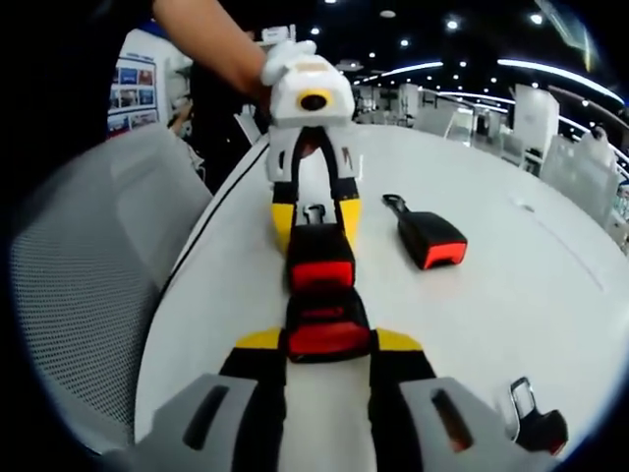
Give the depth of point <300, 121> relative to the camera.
It's roughly 16.9 cm from the lens.
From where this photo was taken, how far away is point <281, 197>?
About 19.0 cm.
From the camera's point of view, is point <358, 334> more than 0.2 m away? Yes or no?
No
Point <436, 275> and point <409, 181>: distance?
Somewhere around 24.3 cm.
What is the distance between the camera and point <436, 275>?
I'd say 16.3 cm.
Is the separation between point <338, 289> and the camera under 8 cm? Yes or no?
No
